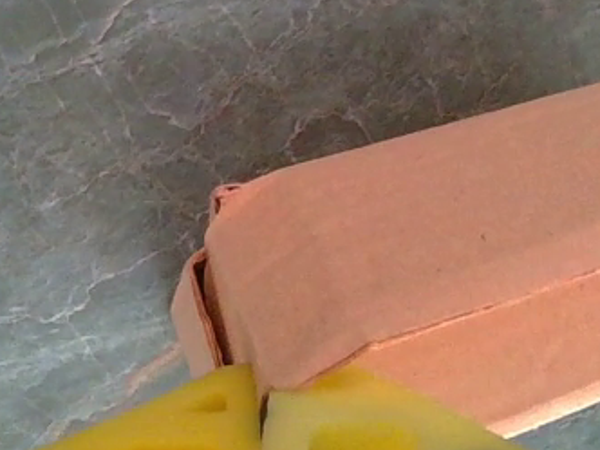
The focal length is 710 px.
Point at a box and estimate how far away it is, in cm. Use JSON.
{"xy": [534, 259], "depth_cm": 10.6}
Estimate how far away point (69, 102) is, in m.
0.179
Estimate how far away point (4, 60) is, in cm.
17.2
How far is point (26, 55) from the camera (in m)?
0.173
